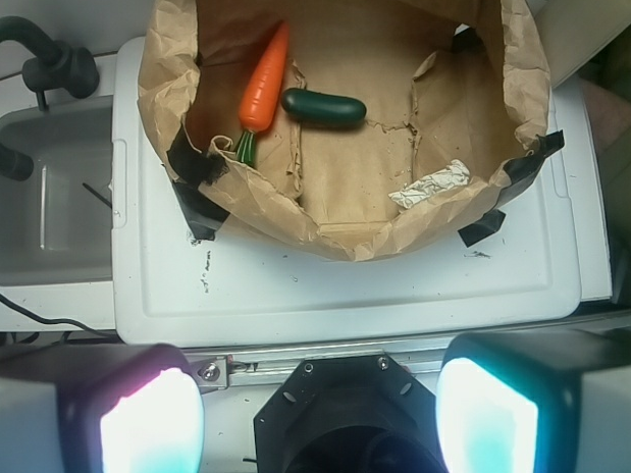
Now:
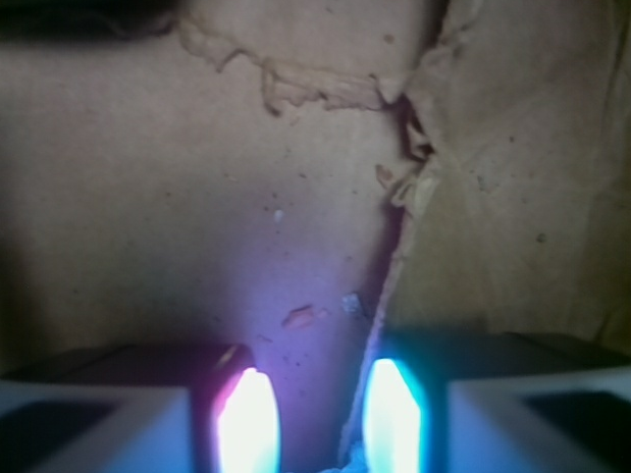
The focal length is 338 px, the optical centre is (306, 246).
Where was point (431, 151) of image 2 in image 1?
[417, 132]
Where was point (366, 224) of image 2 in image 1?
[408, 150]
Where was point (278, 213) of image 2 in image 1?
[389, 150]
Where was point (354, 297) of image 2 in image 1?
[409, 166]
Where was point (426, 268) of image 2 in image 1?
[425, 157]
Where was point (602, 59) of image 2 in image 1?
[460, 101]
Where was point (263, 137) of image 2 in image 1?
[383, 137]
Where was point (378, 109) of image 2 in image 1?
[405, 127]
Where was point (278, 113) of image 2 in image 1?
[385, 132]
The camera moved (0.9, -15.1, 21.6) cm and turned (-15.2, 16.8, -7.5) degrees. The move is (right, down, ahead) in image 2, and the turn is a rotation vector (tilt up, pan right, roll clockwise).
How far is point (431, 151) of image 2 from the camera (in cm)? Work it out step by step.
In image 1: (417, 132)
Lens distortion: small
With the camera's turn undone = (417, 132) rotated by (15.2, -16.8, 7.5) degrees = (342, 41)
Shift in y = 41 - 151 = -110 px
Pixels from centre = 41 - 246 = -205 px
Depth = (focal length × move down - pixels from centre × move ahead) / shift = (338 × (-15.1) - (-205) × 21.6) / (-110) = (-5103.8 - (-4428)) / (-110) = -675.8 / (-110) = 6.1 cm
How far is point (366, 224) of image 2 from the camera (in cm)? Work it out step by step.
In image 1: (408, 150)
Lens distortion: small
With the camera's turn undone = (408, 150) rotated by (15.2, -16.8, 7.5) degrees = (329, 60)
Shift in y = 60 - 224 = -164 px
Pixels from centre = 60 - 246 = -186 px
Depth = (focal length × move down - pixels from centre × move ahead) / shift = (338 × (-15.1) - (-186) × 21.6) / (-164) = (-5103.8 - (-4017.6)) / (-164) = -1086.2 / (-164) = 6.6 cm
